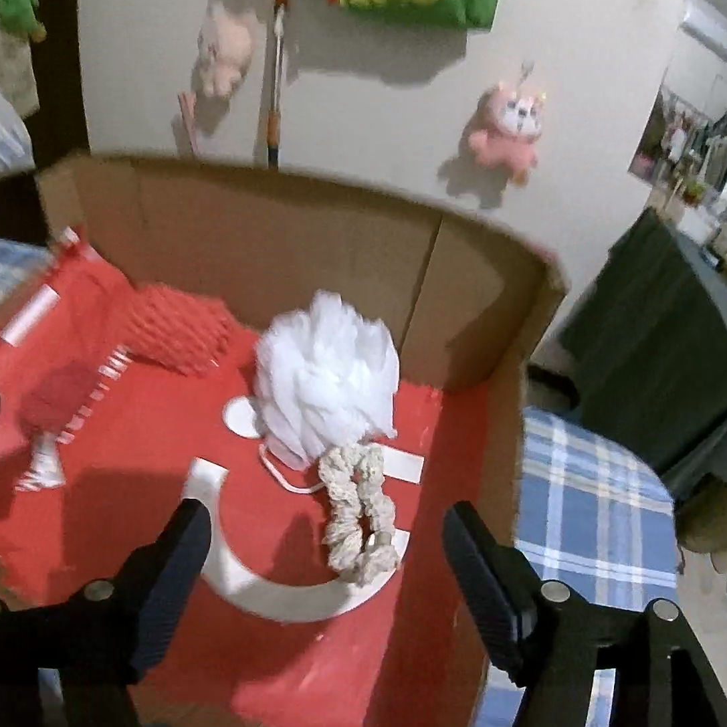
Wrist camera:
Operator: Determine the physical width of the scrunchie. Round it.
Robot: 4 centimeters
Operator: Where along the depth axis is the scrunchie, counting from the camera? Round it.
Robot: 22 centimeters
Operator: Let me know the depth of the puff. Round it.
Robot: 23 centimeters
